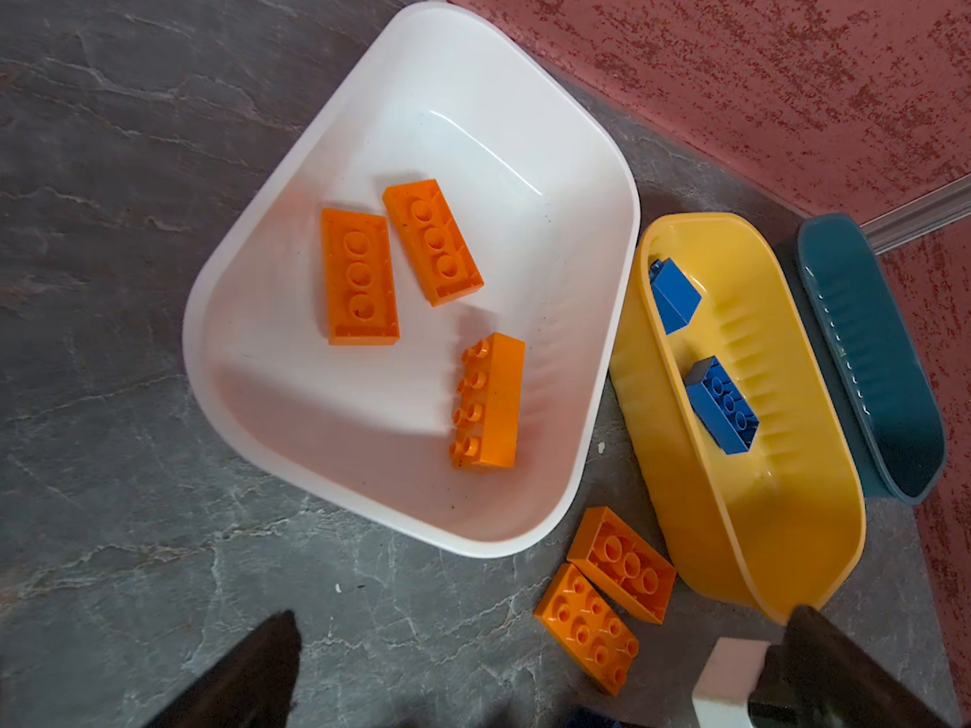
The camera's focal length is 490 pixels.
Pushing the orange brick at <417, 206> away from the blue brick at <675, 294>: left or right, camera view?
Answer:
Left
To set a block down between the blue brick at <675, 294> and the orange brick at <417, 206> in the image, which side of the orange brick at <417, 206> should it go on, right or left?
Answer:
Right
